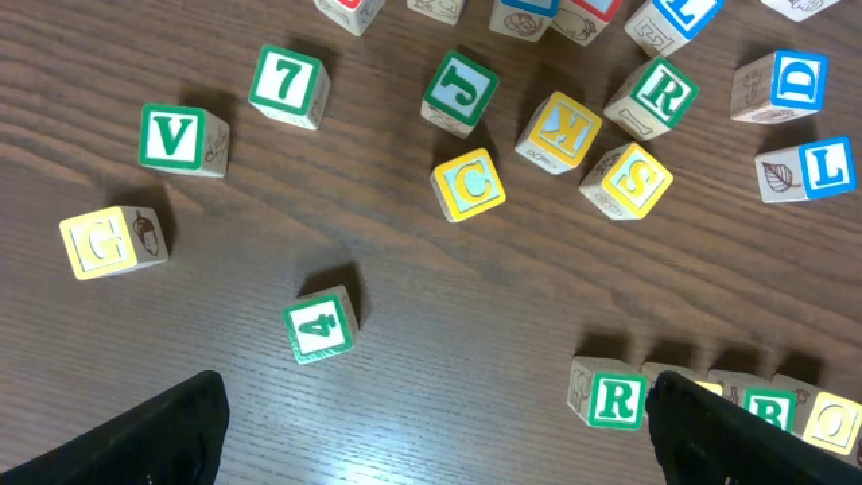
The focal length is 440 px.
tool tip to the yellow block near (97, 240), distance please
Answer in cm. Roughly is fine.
20cm
